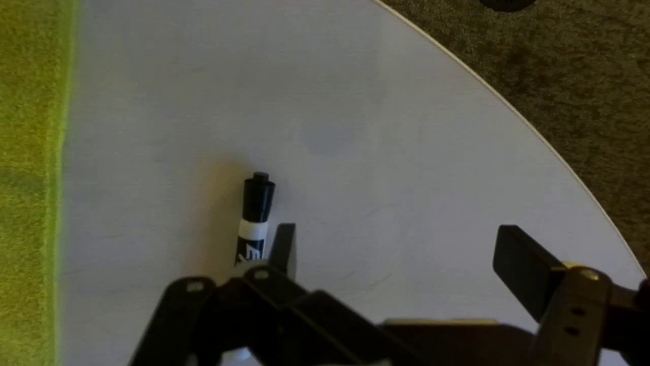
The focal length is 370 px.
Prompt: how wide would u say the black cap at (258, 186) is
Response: Probably around 0.017 m.

